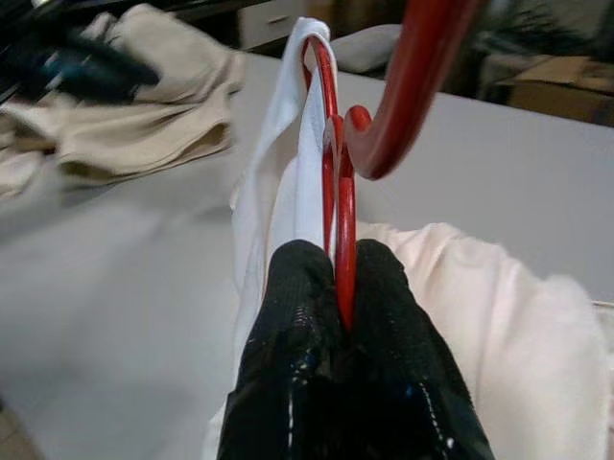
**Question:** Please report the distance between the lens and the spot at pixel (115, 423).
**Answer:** 26.0 cm

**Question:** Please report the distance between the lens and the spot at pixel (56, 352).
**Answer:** 30.5 cm

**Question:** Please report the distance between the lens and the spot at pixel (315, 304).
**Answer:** 6.7 cm

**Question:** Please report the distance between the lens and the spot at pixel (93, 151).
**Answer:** 51.3 cm

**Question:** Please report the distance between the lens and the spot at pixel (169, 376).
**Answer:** 28.5 cm

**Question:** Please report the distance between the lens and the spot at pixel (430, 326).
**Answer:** 6.6 cm

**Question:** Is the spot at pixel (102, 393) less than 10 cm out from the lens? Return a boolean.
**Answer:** false

